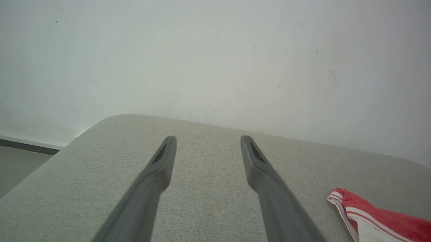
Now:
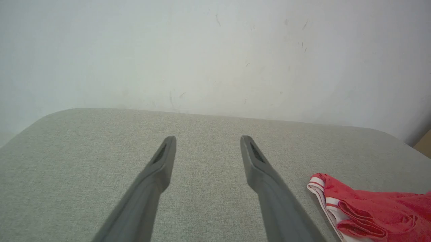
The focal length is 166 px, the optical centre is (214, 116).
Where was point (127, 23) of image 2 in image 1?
[180, 49]
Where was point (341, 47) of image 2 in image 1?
[372, 75]
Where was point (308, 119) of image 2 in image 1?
[336, 143]
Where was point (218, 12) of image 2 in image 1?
[255, 42]
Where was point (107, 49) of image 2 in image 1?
[161, 68]
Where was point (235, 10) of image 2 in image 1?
[270, 41]
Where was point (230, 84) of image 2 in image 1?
[260, 103]
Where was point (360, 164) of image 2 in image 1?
[385, 188]
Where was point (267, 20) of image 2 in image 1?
[298, 49]
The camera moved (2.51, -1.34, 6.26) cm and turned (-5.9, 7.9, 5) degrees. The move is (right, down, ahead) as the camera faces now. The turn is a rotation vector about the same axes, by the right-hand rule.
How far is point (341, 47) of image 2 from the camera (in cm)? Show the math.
In image 1: (372, 75)
Lens distortion: too large to triangulate
Estimated depth: about 54.5 cm
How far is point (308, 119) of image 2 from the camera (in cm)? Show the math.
In image 1: (336, 143)
Lens distortion: small
Without the rotation = (336, 143) rotated by (5.9, -7.9, -5) degrees = (304, 115)
Disparity in x = 304 - 308 = -4 px, too small to triangulate
Estimated depth: about 69.2 cm
